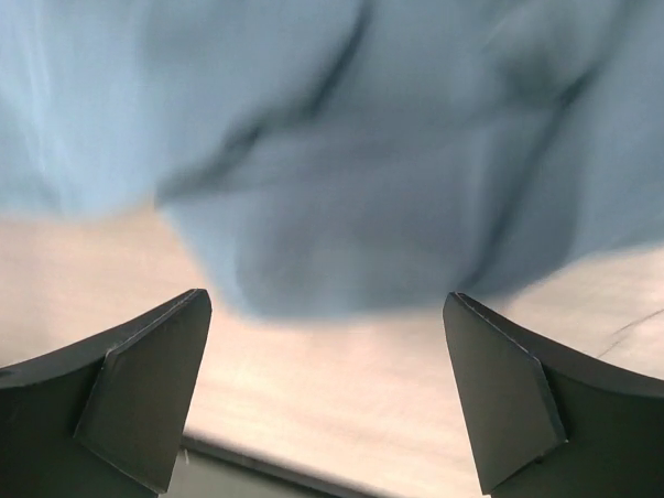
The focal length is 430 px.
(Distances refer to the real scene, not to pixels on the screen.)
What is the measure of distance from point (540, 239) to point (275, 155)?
126 mm

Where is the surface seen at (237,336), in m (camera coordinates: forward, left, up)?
(0.246, 0.054, -0.050)

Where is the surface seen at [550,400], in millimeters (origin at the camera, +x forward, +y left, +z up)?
(79, -41, -28)

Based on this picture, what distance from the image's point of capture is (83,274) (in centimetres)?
28.6

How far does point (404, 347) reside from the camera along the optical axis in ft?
0.682

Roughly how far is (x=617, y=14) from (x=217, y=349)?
243 mm

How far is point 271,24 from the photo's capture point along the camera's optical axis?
200mm

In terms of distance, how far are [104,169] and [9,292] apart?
0.148 m

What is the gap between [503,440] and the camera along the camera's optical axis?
0.100 m

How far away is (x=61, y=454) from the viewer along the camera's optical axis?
2.75 inches

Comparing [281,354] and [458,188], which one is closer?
[458,188]

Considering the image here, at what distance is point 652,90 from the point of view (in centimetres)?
15.0

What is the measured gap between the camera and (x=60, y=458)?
0.228 feet

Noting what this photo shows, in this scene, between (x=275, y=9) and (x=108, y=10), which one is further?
(x=108, y=10)

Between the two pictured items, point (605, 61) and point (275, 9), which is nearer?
point (605, 61)

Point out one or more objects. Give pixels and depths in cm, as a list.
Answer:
- shirt (340, 154): 19.9 cm

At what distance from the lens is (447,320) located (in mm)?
150

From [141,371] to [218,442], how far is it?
7.74 inches
